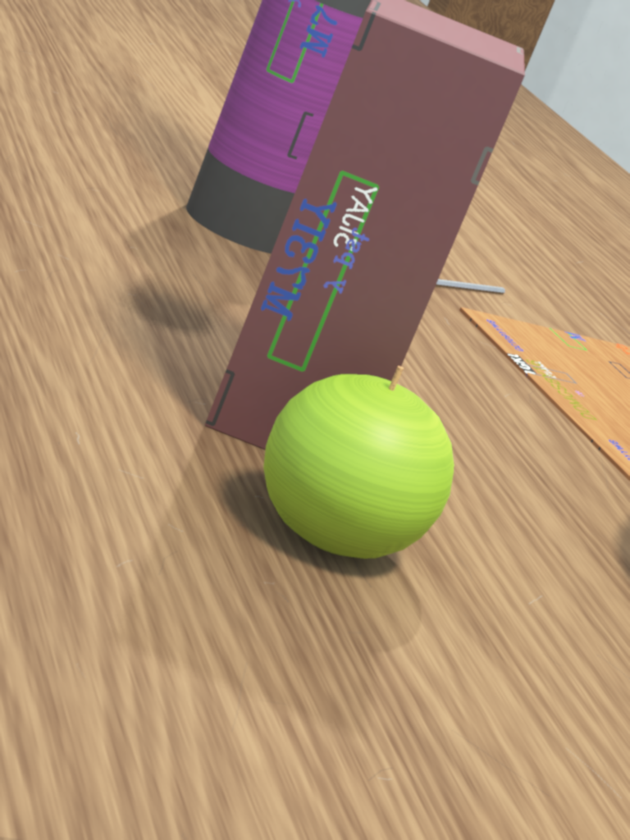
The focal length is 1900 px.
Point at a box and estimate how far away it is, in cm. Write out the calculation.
Pixel: (372, 211)
Edge pixels: (289, 207), (442, 267)
Size in the image = √((442 − 289)² + (267 − 207)²) = 164 px
Physical size ≈ 7.1 cm
Depth = focal length × physical size / size in the image = 1900 × 7.1 / 164 = 82.3 cm
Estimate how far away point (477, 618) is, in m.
0.780
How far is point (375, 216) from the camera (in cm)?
81.7
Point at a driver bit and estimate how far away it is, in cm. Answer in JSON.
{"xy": [470, 286], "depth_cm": 122.9}
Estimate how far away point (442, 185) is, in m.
0.809
